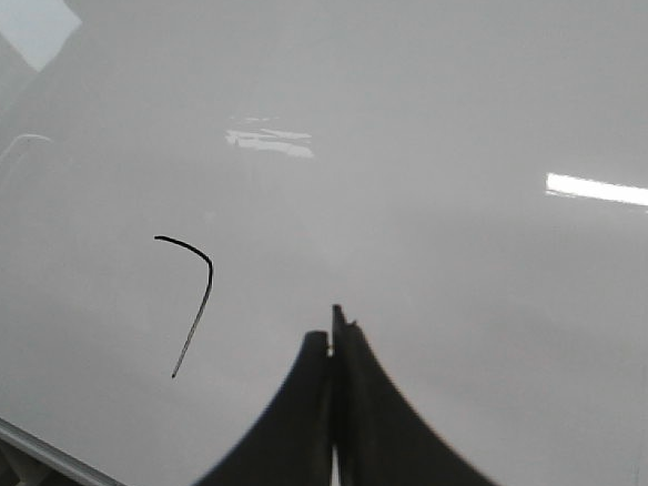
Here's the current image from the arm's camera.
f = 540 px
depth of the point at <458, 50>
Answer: Estimated at 340 millimeters.
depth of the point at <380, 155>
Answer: Estimated at 365 millimeters.
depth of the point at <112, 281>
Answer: Estimated at 475 millimeters.
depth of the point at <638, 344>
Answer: Estimated at 305 millimeters.
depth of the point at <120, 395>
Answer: Estimated at 475 millimeters.
